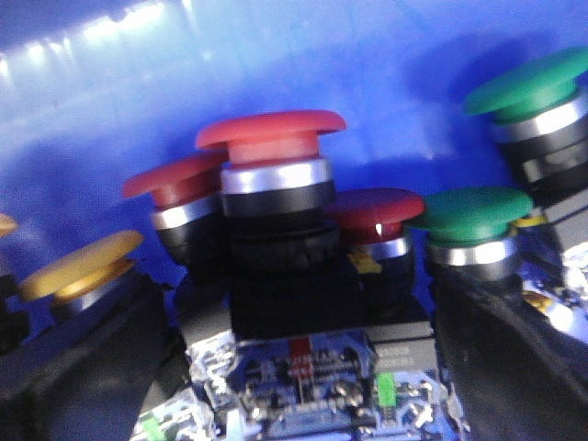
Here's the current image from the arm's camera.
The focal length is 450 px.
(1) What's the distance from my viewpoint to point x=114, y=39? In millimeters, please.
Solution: 148 millimeters.
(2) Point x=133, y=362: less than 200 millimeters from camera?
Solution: Yes.
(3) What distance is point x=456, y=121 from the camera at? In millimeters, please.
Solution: 154 millimeters.
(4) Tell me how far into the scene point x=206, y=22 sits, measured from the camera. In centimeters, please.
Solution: 14.9 centimeters.
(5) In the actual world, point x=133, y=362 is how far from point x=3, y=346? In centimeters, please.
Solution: 4.1 centimeters.
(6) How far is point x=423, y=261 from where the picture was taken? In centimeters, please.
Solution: 14.6 centimeters.
